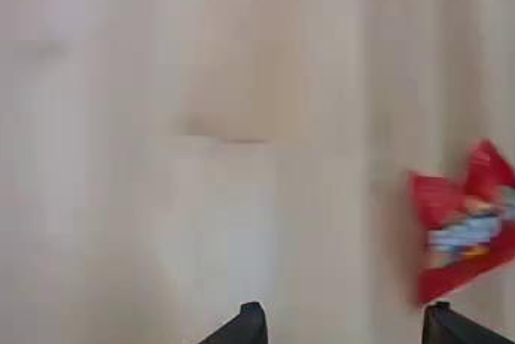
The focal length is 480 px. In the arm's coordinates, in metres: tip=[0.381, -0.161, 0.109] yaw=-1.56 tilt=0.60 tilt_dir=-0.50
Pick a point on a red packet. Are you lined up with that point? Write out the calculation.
Red packet: at (469, 237)
Going straight down, the gripper lands at: (248, 323)
Error right in the picture ≈ 0.103 m
Error up in the picture ≈ 0.042 m
Picture right, in the arm's axes = (cos(yaw), sin(yaw)) = (cos(-1.56), sin(-1.56)) = (0.011, -1.000)
Picture up, in the arm's axes = (-sin(yaw), cos(yaw)) = (1.000, 0.011)
Move = error right × picture right + error up × picture up = 0.103 × (0.011, -1.000) + 0.042 × (1.000, 0.011) = (0.043, -0.103) m
New position = tip + move = (0.381, -0.161) + (0.043, -0.103) = (0.424, -0.264) m
Length of the move = √(0.043² + (-0.103)²) = 0.112 m
Lined up (within 0.02 m)? 0.112 ≥ 0.02, so no
